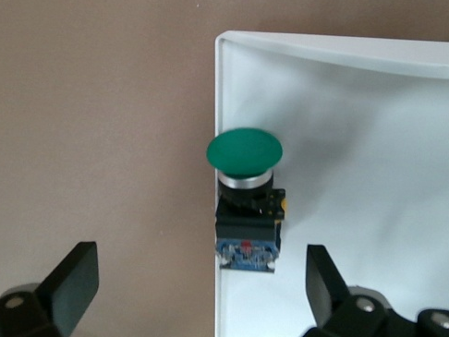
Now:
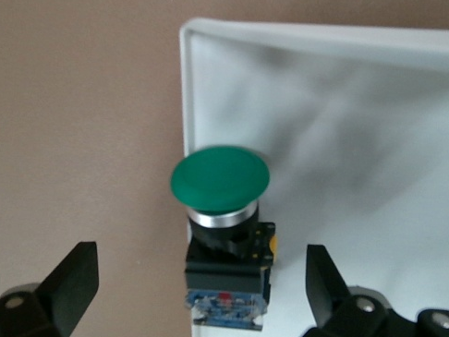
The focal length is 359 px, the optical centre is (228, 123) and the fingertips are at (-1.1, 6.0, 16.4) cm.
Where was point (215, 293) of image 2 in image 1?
[238, 241]
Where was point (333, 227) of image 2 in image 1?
[331, 192]
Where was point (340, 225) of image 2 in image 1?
[337, 191]
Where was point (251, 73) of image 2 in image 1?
[269, 71]
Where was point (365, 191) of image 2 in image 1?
[357, 164]
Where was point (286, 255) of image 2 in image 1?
[293, 217]
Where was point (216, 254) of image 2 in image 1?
[240, 210]
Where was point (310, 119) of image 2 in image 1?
[317, 107]
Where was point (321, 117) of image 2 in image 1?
[326, 106]
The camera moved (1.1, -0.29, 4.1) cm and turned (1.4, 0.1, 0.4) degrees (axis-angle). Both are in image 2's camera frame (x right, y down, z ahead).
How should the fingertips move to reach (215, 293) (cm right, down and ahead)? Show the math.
Same point in image 1: (238, 241)
Lens distortion: small
Without the rotation = (238, 241) rotated by (-1.4, -0.1, -0.4) degrees = (238, 251)
Shift in y = 251 - 293 = -42 px
Pixels from centre = 251 - 123 = 128 px
Depth = (focal length * move down - pixels from centre * move ahead) / shift = (359 * (-0.29) - 128 * 4.1) / (-42) = (-104.11 - 524.8) / (-42) = -628.91 / (-42) = 15.0 cm
Right of the camera = (x - centre x) * depth / focal length = (215 - 228) * 15.0 / 359 = -0.5 cm
Down from the camera = (y - centre y) * depth / focal length = (293 - 123) * 15.0 / 359 = 7.1 cm
From the fingertips = (right, down, depth) - fingertips = (-0.5, 7.1, 15.0) - (-1.1, 6.0, 16.4) = (0.6, 1.1, -1.4) cm
Between the fingers? maybe
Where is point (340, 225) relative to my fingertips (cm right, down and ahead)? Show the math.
Same point in image 1: (337, 191)
Lens distortion: small
Without the rotation = (337, 191) rotated by (-1.4, -0.1, -0.4) degrees = (337, 199)
Shift in y = 199 - 225 = -26 px
Pixels from centre = 199 - 123 = 76 px
Depth = (focal length * move down - pixels from centre * move ahead) / shift = (359 * (-0.29) - 76 * 4.1) / (-26) = (-104.11 - 311.6) / (-26) = -415.71 / (-26) = 16.0 cm
Right of the camera = (x - centre x) * depth / focal length = (340 - 228) * 16.0 / 359 = 5.0 cm
Down from the camera = (y - centre y) * depth / focal length = (225 - 123) * 16.0 / 359 = 4.5 cm
From the fingertips = (right, down, depth) - fingertips = (5.0, 4.5, 16.0) - (-1.1, 6.0, 16.4) = (6.1, -1.5, -0.4) cm
Between the fingers? no
